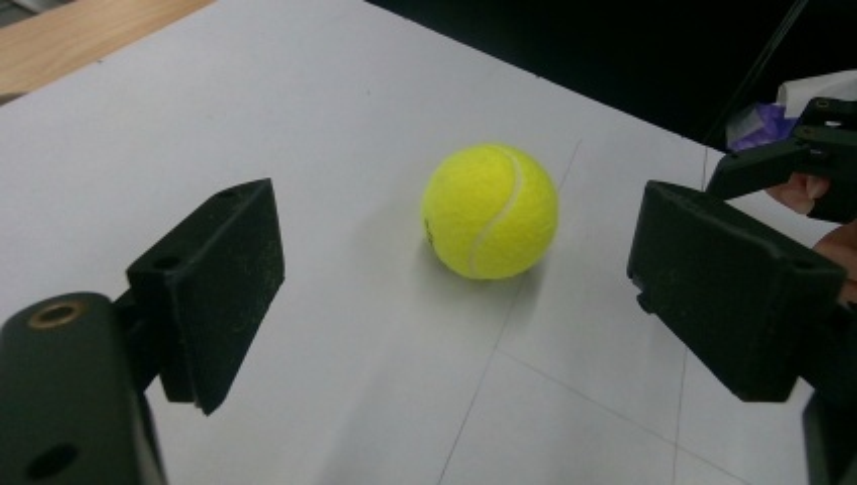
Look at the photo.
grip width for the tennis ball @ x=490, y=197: 6.1 cm
